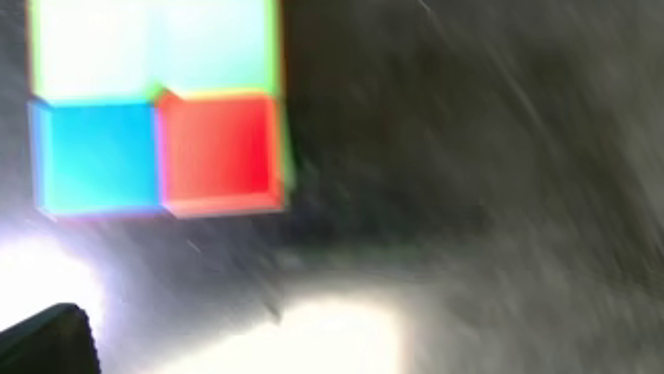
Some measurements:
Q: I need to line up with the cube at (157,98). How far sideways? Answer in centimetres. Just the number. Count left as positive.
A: 5.5
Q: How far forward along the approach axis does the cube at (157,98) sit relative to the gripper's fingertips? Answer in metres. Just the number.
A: 0.053
